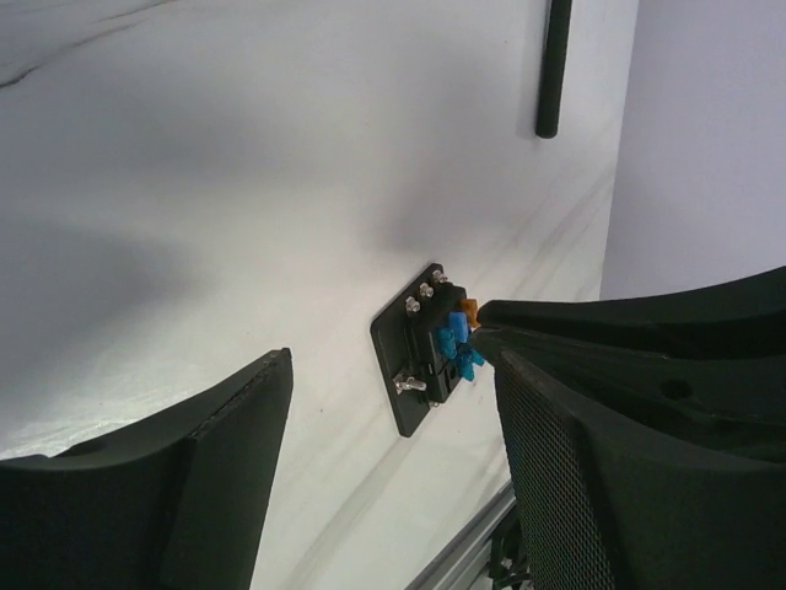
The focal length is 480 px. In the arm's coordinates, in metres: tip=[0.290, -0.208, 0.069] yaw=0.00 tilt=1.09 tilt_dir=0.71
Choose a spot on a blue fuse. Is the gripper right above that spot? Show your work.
Blue fuse: at (446, 341)
Spot straight below the gripper: (241, 319)
Error right in the image ≈ 0.114 m
Error up in the image ≈ -0.038 m
Image right, in the arm's axes = (cos(yaw), sin(yaw)) = (cos(0.00), sin(0.00)) = (1.000, 0.000)
Image up, in the arm's axes = (-sin(yaw), cos(yaw)) = (0.000, 1.000)
Move = error right × image right + error up × image up = 0.114 × (1.000, 0.000) + (-0.038) × (0.000, 1.000) = (0.114, -0.038) m
Target = tip + move = (0.290, -0.208) + (0.114, -0.038) = (0.404, -0.246) m
Length of the move = √(0.114² + (-0.038)²) = 0.120 m
Lined up (within 0.02 m)? 0.120 ≥ 0.02, so no
